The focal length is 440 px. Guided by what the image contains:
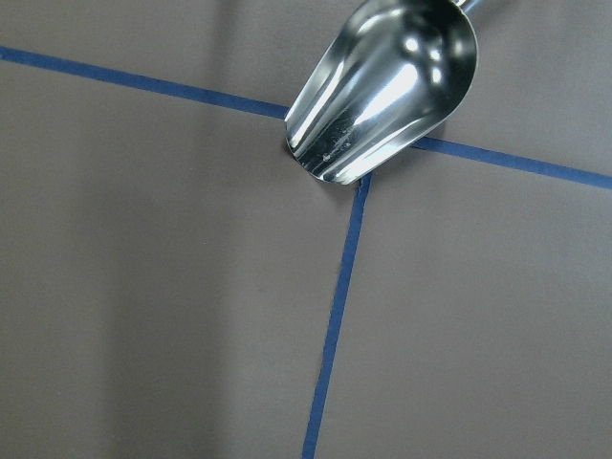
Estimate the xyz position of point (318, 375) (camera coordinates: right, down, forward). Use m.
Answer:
(0.009, 0.117, 0.352)

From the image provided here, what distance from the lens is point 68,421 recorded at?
0.343 m

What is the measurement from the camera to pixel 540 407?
1.192 ft

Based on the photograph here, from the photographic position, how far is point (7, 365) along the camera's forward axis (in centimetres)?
33.8

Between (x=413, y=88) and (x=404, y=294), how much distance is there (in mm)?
157

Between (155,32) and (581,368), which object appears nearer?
(155,32)

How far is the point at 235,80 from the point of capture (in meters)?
0.337

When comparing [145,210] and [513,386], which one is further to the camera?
[513,386]

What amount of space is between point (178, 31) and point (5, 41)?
128 mm

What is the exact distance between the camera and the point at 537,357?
0.361m

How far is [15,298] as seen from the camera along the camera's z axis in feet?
1.103

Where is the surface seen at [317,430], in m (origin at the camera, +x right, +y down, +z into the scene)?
(0.009, 0.163, 0.355)

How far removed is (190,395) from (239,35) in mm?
281

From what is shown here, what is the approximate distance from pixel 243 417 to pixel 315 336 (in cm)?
8.6

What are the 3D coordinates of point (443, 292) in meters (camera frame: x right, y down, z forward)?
(0.109, 0.051, 0.354)

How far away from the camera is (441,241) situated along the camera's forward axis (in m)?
0.352

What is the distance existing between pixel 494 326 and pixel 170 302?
0.850 ft

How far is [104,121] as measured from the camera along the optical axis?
0.333 metres

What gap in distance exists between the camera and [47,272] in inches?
13.25

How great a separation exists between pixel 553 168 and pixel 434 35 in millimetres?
145
